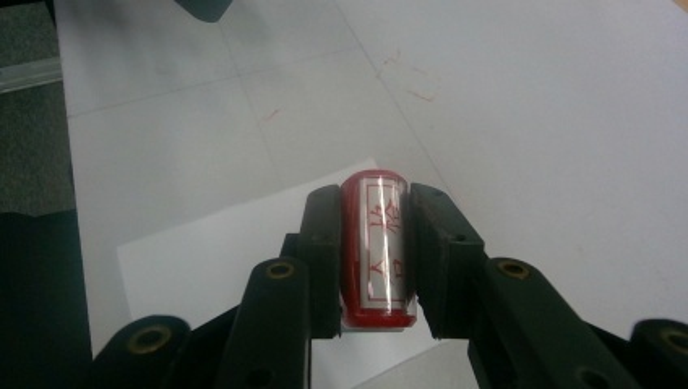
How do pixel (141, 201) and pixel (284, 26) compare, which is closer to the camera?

Pixel (141, 201)

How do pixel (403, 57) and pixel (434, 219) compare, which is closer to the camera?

Pixel (434, 219)

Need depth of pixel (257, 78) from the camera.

239 millimetres

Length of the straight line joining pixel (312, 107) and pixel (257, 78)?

45 millimetres

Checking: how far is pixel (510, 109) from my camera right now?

245 millimetres

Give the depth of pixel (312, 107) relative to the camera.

231 millimetres

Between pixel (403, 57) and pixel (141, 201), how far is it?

198 millimetres

